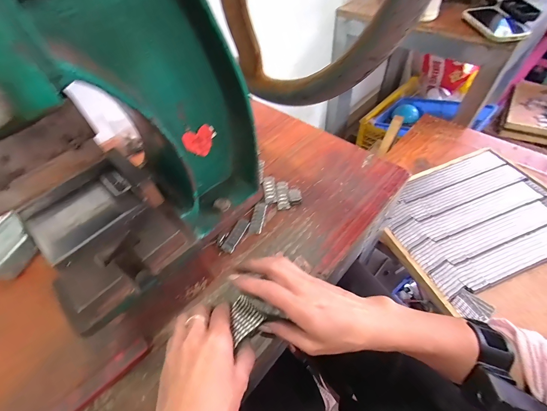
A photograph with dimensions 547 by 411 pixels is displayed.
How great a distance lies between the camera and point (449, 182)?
0.642m

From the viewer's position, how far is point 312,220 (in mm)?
374

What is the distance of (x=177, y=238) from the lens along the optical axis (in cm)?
26.4

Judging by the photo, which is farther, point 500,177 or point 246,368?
point 500,177

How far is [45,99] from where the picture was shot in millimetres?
138

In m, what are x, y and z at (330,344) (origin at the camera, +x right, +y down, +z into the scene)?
(0.052, 0.127, 0.241)

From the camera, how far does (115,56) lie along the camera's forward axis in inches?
8.53

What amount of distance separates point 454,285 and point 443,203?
0.197 meters

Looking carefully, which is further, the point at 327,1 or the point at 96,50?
the point at 327,1

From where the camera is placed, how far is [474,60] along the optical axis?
69.5 centimetres

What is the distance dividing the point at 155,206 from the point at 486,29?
0.835 metres

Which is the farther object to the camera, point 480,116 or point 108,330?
point 480,116

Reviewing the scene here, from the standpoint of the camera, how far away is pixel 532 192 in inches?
23.55

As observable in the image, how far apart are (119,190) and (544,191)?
2.734ft

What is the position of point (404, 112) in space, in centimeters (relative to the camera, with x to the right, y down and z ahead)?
(58.6, -41.9, 118.5)

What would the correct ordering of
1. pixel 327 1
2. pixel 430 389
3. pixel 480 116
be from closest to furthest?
pixel 430 389 → pixel 327 1 → pixel 480 116

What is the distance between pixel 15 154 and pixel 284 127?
15.50 inches

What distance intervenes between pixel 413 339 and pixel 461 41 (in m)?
0.783

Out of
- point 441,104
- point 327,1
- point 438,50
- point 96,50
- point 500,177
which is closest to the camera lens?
point 96,50

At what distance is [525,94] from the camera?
4.192ft

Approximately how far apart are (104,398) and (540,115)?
1.885m

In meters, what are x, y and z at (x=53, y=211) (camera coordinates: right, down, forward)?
(-0.231, 0.006, 0.270)

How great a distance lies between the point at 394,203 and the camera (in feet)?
1.966
